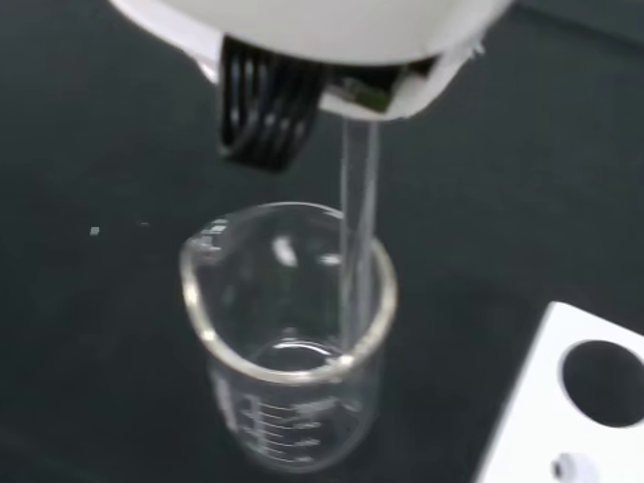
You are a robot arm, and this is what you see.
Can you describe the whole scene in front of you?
A clear glass beaker with white markings stands on a dark surface, with a clear, thin rod or tube reaching down into it from a white device at the top of the view. A dark ribbed part hangs beside the rod. At the lower right is part of a white object with a round hole in it.

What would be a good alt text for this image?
Clear rod or tube lowered into a glass beaker on a dark tabletop.

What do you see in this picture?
I see a clear thin rod or tube extending into a glass beaker on a dark surface, with a white device above and a white piece with a round hole off to the side.

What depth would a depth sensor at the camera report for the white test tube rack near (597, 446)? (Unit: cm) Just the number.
24.6

